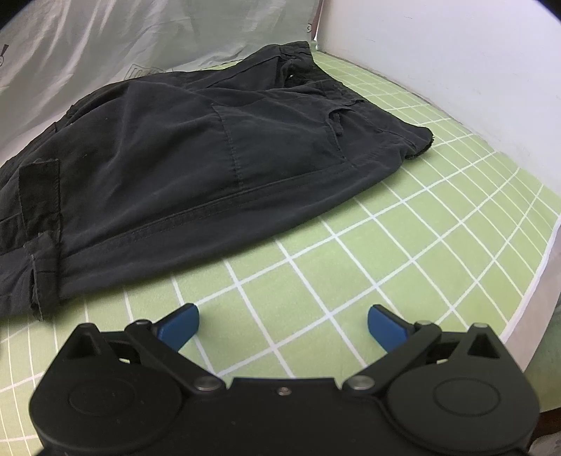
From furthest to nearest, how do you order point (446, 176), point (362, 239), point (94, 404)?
1. point (446, 176)
2. point (362, 239)
3. point (94, 404)

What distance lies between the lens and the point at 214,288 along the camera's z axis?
169mm

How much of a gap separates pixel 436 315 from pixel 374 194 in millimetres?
117

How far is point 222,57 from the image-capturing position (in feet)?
1.50

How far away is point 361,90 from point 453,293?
34.8cm

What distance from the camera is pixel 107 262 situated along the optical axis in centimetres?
16.4

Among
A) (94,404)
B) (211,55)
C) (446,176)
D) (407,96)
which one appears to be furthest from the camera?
(211,55)

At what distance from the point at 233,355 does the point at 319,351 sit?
5.2 centimetres

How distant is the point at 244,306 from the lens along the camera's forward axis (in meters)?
0.16

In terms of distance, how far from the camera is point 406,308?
15.7 centimetres

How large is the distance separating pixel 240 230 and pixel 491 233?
23.2cm

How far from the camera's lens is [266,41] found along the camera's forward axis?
466mm

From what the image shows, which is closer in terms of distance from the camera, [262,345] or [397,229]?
[262,345]

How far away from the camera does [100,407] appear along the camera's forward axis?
37mm

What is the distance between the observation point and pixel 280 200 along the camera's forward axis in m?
0.20

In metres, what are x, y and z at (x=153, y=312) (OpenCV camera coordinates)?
(-0.092, 0.048, 0.158)

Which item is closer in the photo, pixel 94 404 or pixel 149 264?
pixel 94 404

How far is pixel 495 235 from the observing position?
0.19 meters

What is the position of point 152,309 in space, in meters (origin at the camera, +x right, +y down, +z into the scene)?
(-0.093, 0.047, 0.159)

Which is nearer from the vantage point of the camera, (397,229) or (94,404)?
(94,404)

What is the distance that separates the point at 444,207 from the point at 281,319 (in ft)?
0.59

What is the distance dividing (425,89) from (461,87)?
0.07 m

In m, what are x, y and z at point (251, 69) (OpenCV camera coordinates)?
(-0.047, -0.234, 0.293)
